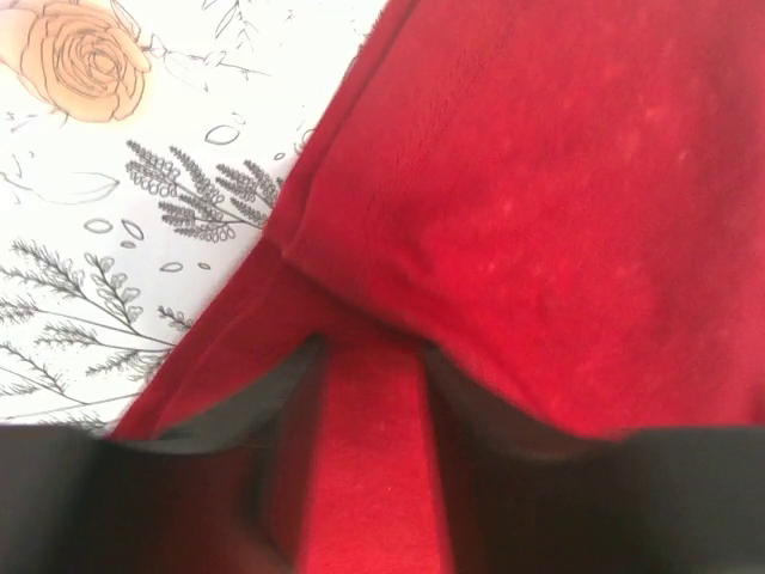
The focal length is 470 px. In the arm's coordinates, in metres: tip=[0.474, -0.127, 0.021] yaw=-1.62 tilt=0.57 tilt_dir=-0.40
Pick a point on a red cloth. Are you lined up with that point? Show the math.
Red cloth: pixel (524, 185)
Spot straight below the gripper: (368, 348)
Error right in the image ≈ 0.047 m
Error up in the image ≈ 0.050 m
Image right, in the arm's axes = (cos(yaw), sin(yaw)) = (cos(-1.62), sin(-1.62)) = (-0.049, -0.999)
Image up, in the arm's axes = (-sin(yaw), cos(yaw)) = (0.999, -0.049)
Move = error right × image right + error up × image up = 0.047 × (-0.049, -0.999) + 0.050 × (0.999, -0.049) = (0.048, -0.049) m
New position = tip + move = (0.474, -0.127) + (0.048, -0.049) = (0.522, -0.176) m
Length of the move = √(0.048² + (-0.049)²) = 0.069 m
Lined up (within 0.02 m)? 0.069 ≥ 0.02, so no
